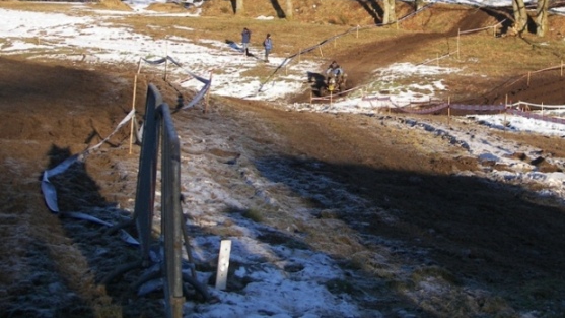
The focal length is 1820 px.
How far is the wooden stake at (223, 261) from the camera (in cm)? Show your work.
Edge pixels: (226, 239), (220, 290)
Physical span ≈ 31.1 cm
Span in the image = √((226 - 220)² + (290 - 239)²) = 51 px
Depth = focal length · physical span / span in the image = 1820 · 31.1 / 51 = 1109.8 cm
